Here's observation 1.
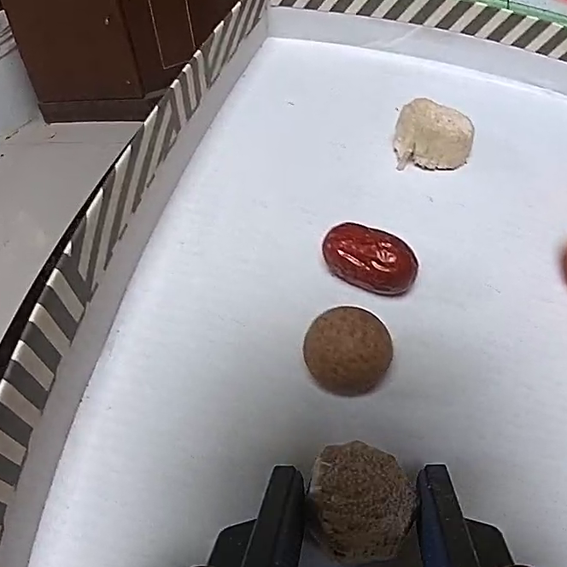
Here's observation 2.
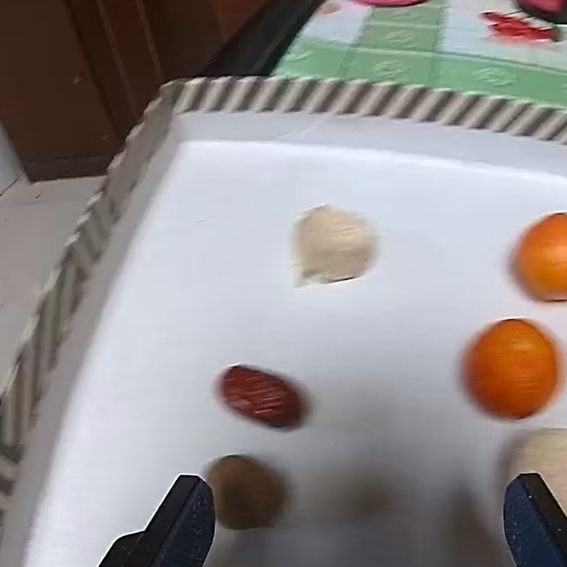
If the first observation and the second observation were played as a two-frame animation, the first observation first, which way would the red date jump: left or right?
left
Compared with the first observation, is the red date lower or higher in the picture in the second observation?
lower
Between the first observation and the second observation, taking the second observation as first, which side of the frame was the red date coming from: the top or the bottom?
the bottom
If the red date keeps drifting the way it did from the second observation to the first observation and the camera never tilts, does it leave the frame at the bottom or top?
top
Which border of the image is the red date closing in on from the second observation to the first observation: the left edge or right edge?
right edge
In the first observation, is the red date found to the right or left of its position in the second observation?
right
